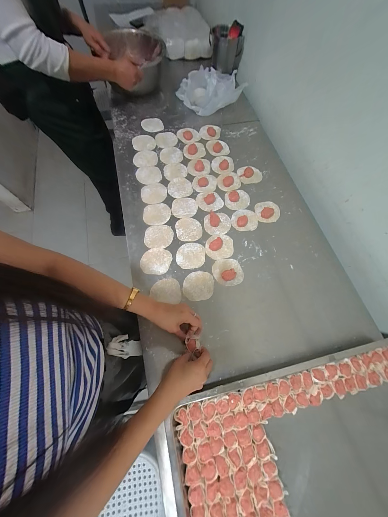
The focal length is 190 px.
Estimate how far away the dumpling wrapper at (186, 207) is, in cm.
61.7
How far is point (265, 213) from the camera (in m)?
0.608
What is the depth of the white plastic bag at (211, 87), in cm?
77.9
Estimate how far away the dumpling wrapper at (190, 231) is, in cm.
58.5
